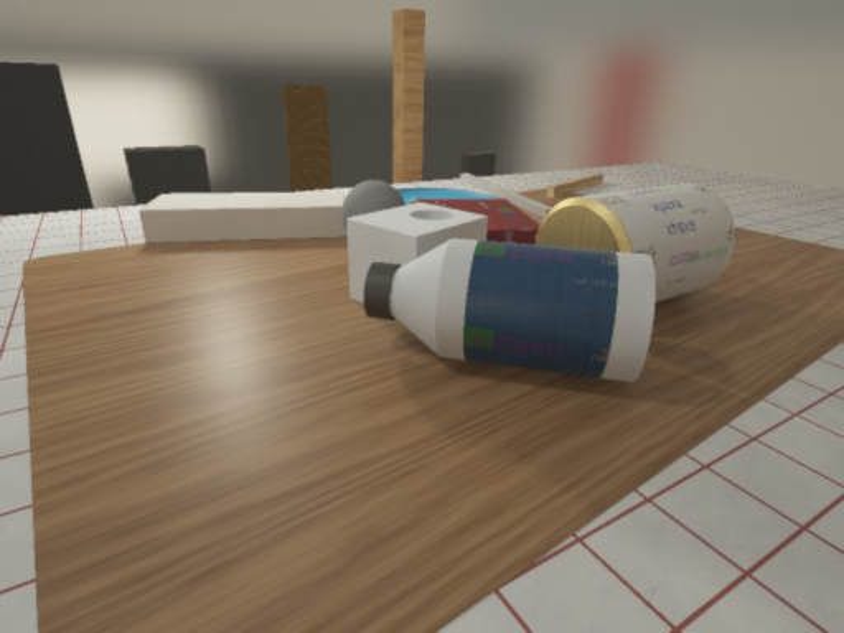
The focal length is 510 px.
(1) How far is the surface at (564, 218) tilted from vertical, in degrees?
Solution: 1
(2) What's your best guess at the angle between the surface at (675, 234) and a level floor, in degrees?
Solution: 60
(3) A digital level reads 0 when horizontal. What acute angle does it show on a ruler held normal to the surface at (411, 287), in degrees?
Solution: 26
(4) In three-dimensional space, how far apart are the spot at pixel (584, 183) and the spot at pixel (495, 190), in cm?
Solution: 15.0
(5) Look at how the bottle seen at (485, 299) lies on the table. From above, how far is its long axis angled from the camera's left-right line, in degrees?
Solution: 14
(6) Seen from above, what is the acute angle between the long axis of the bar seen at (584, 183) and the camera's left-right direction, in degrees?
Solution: 49
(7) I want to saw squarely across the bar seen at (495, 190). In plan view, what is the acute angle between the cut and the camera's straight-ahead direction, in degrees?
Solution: 72
